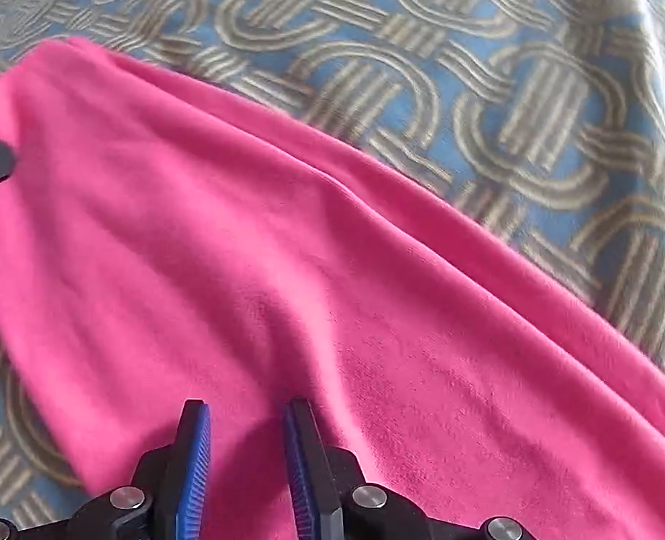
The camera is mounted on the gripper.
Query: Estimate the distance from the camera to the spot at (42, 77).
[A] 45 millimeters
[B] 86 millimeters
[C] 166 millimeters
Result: [C]
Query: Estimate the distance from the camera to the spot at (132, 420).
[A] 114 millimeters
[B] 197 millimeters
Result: [A]
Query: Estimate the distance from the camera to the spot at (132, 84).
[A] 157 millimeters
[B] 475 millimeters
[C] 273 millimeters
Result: [A]
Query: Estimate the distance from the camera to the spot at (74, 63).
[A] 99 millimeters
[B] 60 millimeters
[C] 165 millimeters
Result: [C]
